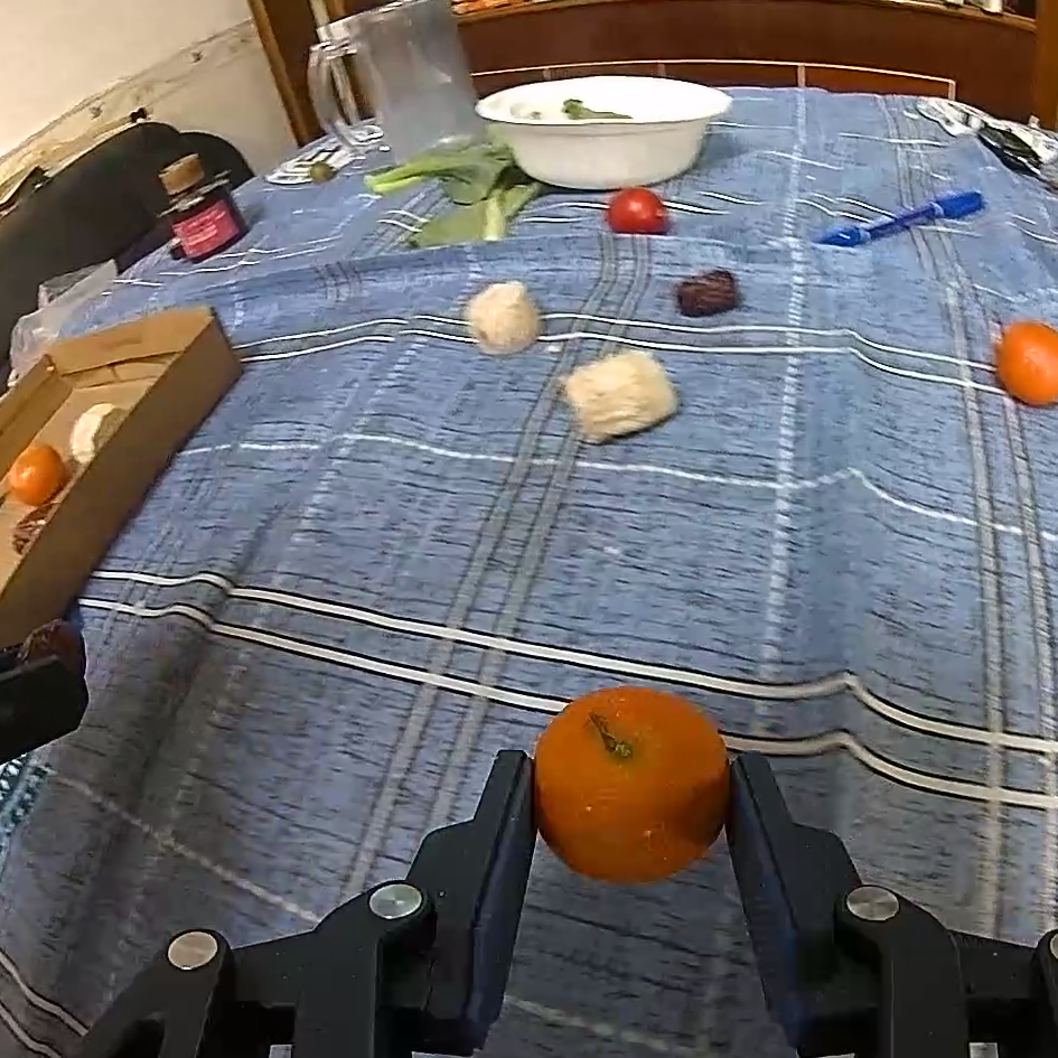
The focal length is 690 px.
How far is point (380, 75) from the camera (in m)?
0.371
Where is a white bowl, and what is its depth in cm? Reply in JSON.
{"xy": [663, 134], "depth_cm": 31.6}
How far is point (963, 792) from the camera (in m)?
0.142
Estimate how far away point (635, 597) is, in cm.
18.8
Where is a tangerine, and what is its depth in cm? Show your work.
Position in the image: (632, 770)
Edges: (632, 686), (632, 882)
Size in pixels = 882 − 686 = 196 px
Real size ≈ 3.3 cm
Distance from the camera = focal length × real size ÷ size in pixels = 690 × 3.3 ÷ 196 = 11.6 cm
